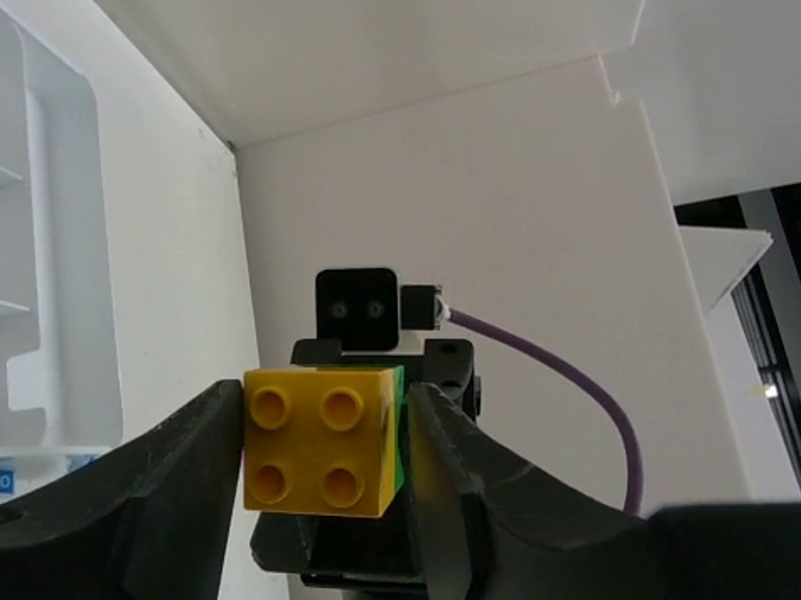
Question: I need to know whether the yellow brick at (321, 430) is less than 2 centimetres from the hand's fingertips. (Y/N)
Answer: Y.

